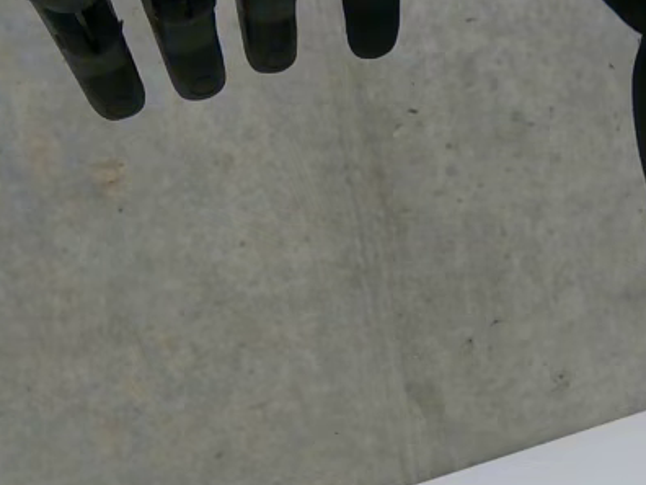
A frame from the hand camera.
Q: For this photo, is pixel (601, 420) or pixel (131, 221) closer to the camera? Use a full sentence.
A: Of pixel (601, 420) and pixel (131, 221), the lower depth value goes to pixel (131, 221).
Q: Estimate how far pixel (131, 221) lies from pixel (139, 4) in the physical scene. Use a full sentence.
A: The direct distance between pixel (139, 4) and pixel (131, 221) works out to 0.210 m.
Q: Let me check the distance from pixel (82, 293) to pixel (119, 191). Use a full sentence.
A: The straight-line distance between pixel (82, 293) and pixel (119, 191) is 0.107 m.
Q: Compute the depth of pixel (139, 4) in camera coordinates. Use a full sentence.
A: The estimated depth of pixel (139, 4) from the camera is 0.661 m.
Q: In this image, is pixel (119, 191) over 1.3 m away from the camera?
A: No.
